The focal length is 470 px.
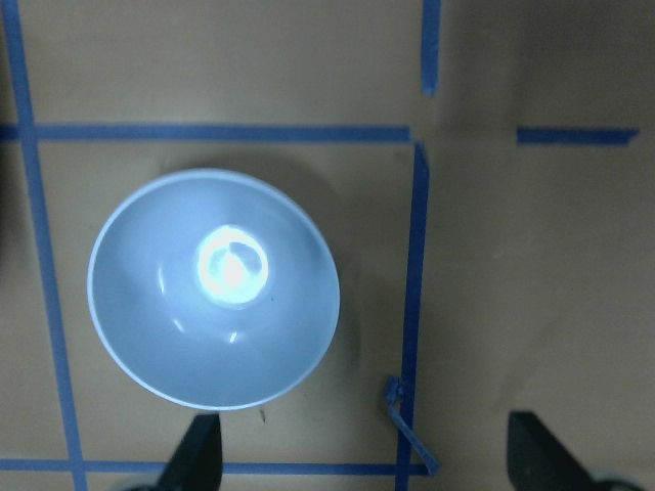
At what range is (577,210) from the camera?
11.62 inches

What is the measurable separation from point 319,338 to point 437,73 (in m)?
0.168

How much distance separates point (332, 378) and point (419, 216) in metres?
0.128

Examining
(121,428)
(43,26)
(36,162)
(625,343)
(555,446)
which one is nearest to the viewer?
(555,446)

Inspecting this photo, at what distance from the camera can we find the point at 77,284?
12.26 inches

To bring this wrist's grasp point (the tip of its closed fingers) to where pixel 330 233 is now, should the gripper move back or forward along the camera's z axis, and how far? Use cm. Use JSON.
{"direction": "forward", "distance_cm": 14.1}

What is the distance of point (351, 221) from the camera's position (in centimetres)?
29.9

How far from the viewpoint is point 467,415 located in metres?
0.335

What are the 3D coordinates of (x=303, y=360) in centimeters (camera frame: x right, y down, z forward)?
(-1.7, 6.8, 27.7)

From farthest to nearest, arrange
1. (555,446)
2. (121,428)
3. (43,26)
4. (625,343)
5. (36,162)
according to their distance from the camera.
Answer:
1. (121,428)
2. (625,343)
3. (36,162)
4. (43,26)
5. (555,446)

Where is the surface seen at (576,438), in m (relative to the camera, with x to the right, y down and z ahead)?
(0.176, 0.140, 0.340)

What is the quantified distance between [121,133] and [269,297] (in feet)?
0.442

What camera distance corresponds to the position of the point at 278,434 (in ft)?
1.120

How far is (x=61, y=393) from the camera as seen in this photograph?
0.333m

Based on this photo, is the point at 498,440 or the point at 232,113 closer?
the point at 232,113

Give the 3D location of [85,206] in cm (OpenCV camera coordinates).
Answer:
(-15.5, -2.4, 29.7)

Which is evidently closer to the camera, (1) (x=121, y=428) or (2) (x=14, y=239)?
(2) (x=14, y=239)

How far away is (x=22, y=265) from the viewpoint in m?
0.307

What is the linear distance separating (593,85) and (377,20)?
0.431 ft

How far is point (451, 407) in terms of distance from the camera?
33.4cm

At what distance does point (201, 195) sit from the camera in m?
0.271

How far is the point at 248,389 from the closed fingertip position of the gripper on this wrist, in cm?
14.0

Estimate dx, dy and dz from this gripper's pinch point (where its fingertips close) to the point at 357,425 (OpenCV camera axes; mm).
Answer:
(7, 70, 178)

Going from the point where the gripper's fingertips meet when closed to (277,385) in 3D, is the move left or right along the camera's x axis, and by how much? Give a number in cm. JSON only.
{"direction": "left", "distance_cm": 4.3}

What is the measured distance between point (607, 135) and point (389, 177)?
5.20 inches

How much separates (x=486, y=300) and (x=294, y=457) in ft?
0.589

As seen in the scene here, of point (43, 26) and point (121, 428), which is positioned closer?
point (43, 26)
